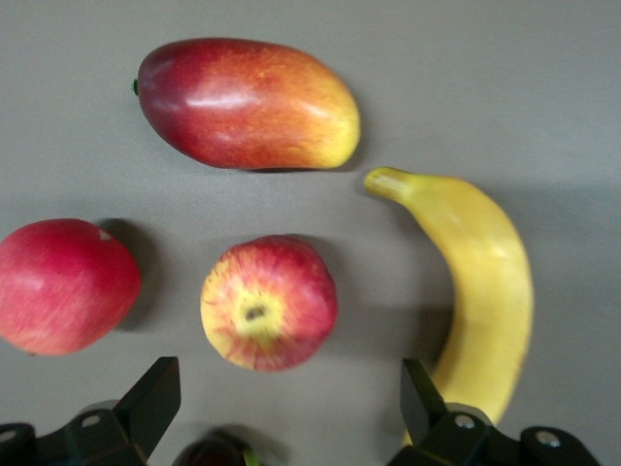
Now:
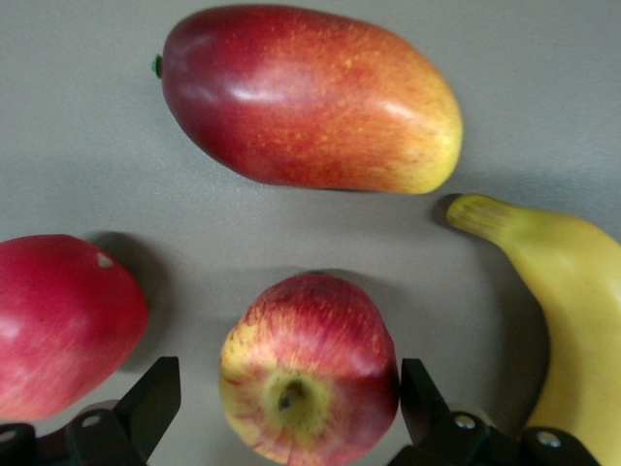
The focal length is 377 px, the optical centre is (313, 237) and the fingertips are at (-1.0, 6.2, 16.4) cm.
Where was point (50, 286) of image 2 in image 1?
[65, 250]
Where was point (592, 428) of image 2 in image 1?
[473, 344]
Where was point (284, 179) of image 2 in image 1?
[229, 161]
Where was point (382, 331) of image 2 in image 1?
[322, 266]
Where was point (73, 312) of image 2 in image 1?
[81, 268]
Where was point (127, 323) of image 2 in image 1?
[124, 280]
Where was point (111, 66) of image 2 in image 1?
[104, 90]
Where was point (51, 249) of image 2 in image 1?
[64, 225]
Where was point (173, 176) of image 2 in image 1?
[155, 171]
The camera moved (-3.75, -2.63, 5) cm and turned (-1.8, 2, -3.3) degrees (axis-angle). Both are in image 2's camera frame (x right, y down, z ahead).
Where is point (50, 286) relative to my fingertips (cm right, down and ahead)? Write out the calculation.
Match in image 1: (65, 250)
Lens distortion: small
With the camera's turn undone = (65, 250) rotated by (1.8, -2, 3.3) degrees = (46, 223)
Shift in y = 223 − 286 = -63 px
Pixels from centre = 223 − 237 = -14 px
Depth = (focal length × move down − pixels from centre × move ahead) ÷ shift = (377 × (-2.63) − (-14) × 5) ÷ (-63) = (-991.51 − (-70)) ÷ (-63) = -921.51 ÷ (-63) = 14.6 cm
Right of the camera = (x − centre x) × depth ÷ focal length = (50 − 313) × 14.6 ÷ 377 = -10.2 cm
Down from the camera = (y − centre y) × depth ÷ focal length = (286 − 237) × 14.6 ÷ 377 = 1.9 cm
From the fingertips = (right, down, depth) − fingertips = (-10.2, 1.9, 14.6) − (-1.0, 6.2, 16.4) = (-9.2, -4.3, -1.8) cm
Would the fingertips close on that exact spot? no
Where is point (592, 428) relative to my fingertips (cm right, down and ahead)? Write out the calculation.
Match in image 1: (473, 344)
Lens distortion: small
With the camera's turn undone = (473, 344) rotated by (1.8, -2, 3.3) degrees = (450, 338)
Shift in x = 450 − 592 = -142 px
Pixels from centre = 450 − 313 = 137 px
Depth = (focal length × move right − pixels from centre × move ahead) ÷ shift = (377 × (-3.75) − 137 × 5) ÷ (-142) = (-1413.75 − 685) ÷ (-142) = -2098.75 ÷ (-142) = 14.8 cm
Right of the camera = (x − centre x) × depth ÷ focal length = (592 − 313) × 14.8 ÷ 377 = 11.0 cm
Down from the camera = (y − centre y) × depth ÷ focal length = (428 − 237) × 14.8 ÷ 377 = 7.5 cm
From the fingertips = (right, down, depth) − fingertips = (11.0, 7.5, 14.8) − (-1.0, 6.2, 16.4) = (12.0, 1.3, -1.6) cm
Would the fingertips close on that exact spot? no
